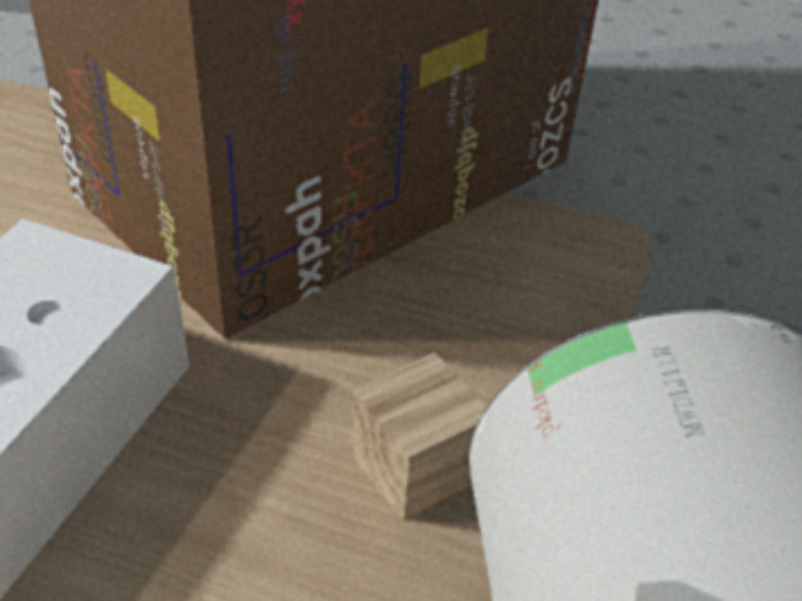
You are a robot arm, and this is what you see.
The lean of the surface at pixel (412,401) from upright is 90°.
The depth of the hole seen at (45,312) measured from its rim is 0.3 centimeters.
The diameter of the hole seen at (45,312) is 0.9 centimeters.
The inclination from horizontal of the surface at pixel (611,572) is 41°.
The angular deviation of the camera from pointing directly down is 49°.
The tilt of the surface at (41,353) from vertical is 90°.
